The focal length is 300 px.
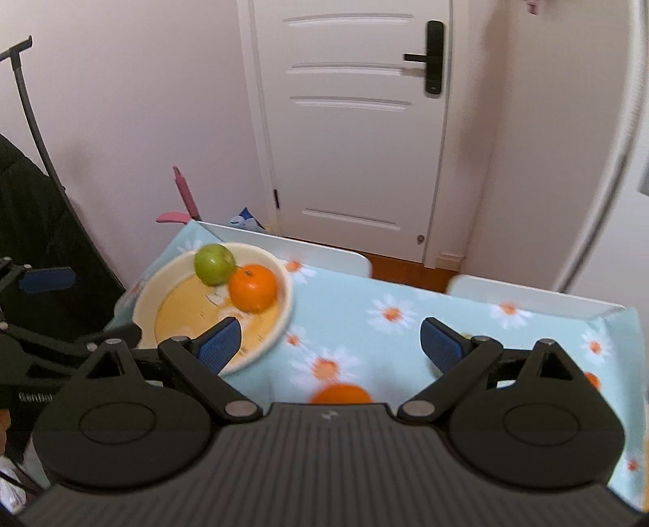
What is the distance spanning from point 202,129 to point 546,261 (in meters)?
1.10

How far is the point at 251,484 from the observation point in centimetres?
3.6

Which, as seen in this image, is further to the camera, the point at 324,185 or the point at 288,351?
the point at 324,185

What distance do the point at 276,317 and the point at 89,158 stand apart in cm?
68.9

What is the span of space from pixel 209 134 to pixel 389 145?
0.70m

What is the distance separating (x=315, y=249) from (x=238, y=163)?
3.321 feet

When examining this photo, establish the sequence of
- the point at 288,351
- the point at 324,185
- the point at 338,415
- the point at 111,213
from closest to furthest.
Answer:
the point at 338,415 → the point at 288,351 → the point at 111,213 → the point at 324,185

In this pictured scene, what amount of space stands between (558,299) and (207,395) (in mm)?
395

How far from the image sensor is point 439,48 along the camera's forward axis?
810mm

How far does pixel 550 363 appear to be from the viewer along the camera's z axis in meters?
0.07

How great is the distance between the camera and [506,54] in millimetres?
716

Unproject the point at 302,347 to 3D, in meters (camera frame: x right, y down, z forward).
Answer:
(-0.027, 0.106, 0.315)

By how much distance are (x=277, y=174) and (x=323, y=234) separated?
38.8 centimetres

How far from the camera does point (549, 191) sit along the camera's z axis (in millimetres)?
430

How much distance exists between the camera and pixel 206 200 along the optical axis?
1110mm

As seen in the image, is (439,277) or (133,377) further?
(439,277)

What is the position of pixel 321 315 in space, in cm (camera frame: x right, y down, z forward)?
(-0.7, 7.7, 34.7)

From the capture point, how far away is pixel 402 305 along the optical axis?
1.147ft

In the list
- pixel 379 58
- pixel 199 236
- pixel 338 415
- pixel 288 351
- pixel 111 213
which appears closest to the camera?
pixel 338 415

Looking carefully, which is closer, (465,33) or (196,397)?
(196,397)

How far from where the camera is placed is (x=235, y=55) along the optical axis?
1.01 meters

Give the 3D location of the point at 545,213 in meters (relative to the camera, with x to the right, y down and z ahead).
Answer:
(0.397, -0.065, 0.446)

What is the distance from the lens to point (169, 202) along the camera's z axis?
923mm
